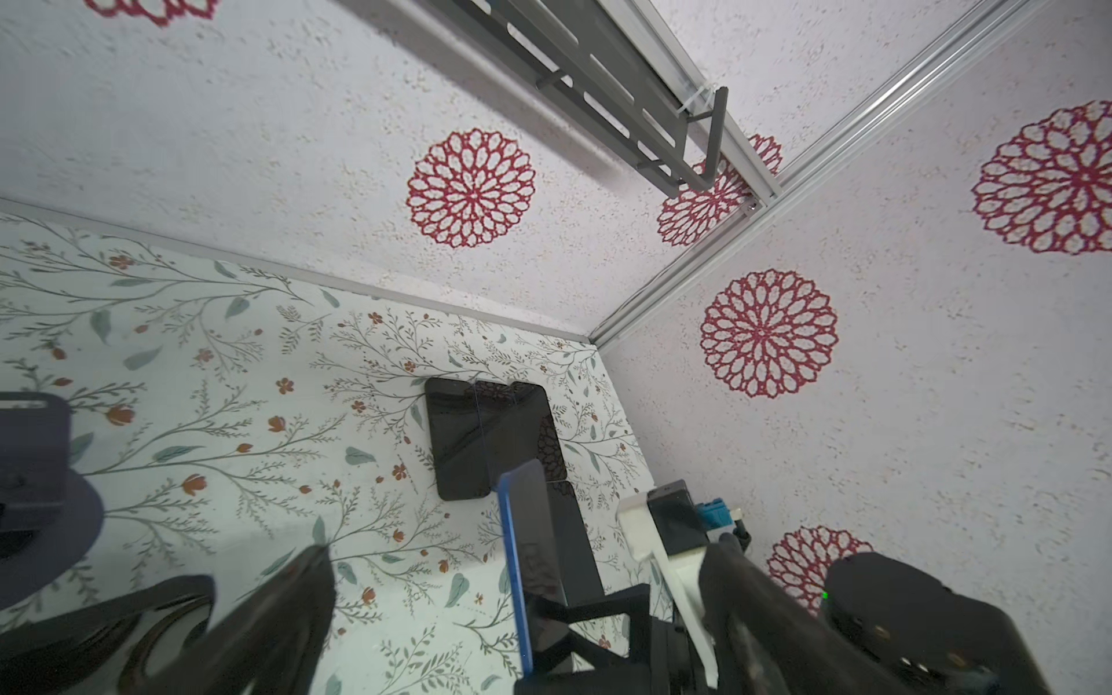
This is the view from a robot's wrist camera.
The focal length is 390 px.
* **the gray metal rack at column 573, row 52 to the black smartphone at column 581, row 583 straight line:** 52.3 cm
